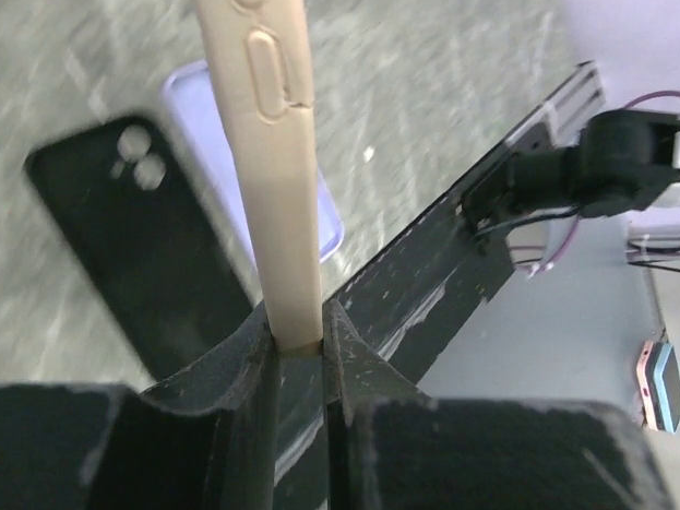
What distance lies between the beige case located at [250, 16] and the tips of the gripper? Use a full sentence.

The distance separating the beige case located at [250, 16] from the fingertips is 10.6 centimetres.

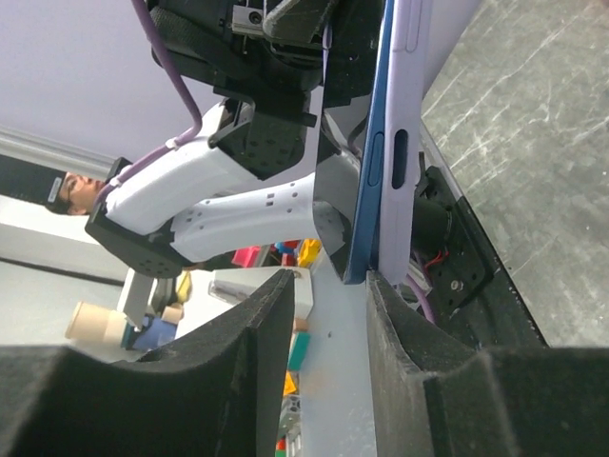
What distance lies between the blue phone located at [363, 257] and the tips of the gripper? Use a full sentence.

The distance separating the blue phone located at [363, 257] from the fingertips is 1.5 centimetres.

